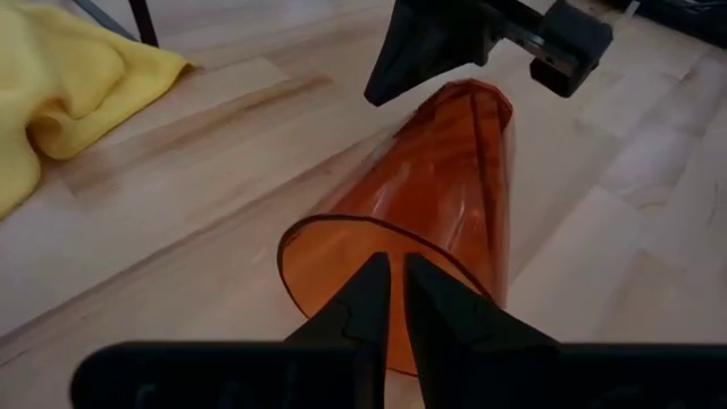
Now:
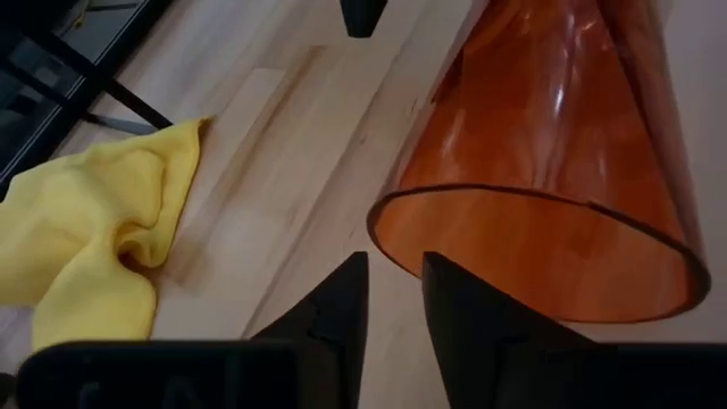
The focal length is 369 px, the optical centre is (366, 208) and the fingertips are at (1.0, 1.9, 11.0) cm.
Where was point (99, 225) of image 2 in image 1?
[29, 84]
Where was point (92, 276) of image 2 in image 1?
out of view
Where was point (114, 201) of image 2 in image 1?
[53, 72]
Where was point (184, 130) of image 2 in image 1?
[166, 59]
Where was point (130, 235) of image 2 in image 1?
[54, 113]
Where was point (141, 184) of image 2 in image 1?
[89, 74]
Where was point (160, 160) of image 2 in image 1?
[123, 67]
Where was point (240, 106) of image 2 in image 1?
[232, 76]
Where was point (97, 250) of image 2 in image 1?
[12, 104]
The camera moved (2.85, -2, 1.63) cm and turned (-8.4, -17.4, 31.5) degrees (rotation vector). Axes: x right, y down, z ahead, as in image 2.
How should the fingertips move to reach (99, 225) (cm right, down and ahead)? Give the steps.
Same point in image 1: (29, 84)
Lens distortion: small
Without the rotation = (29, 84) rotated by (8.4, 17.4, -31.5) degrees = (162, 192)
Disparity in x = 162 − 99 = 63 px
Pixels from centre = 162 − 366 = -204 px
Depth = (focal length × move right − pixels from centre × move ahead) / disparity = (369 × 2.85 − (-204) × 1.63) / 63 = (1051.65 − (-332.52)) / 63 = 1384.17 / 63 = 22.0 cm
Right of the camera ≈ -16.2 cm
Down from the camera ≈ 1.0 cm
From the fingertips = (right, down, depth) − fingertips = (-16.2, 1.0, 22.0) − (1.0, 1.9, 11.0) = (-17.2, -0.9, 11.0) cm
If I closed now, would that point be between the fingertips? no
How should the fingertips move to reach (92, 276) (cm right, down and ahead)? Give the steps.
Same point in image 1: out of view, so can't triangulate
Depth by eye ≈ 23.0 cm
Right of the camera ≈ -17.3 cm
Down from the camera ≈ 4.3 cm
From the fingertips = (right, down, depth) − fingertips = (-17.3, 4.3, 23.0) − (1.0, 1.9, 11.0) = (-18.3, 2.4, 12.0) cm
If I closed now, would that point be between the fingertips? no
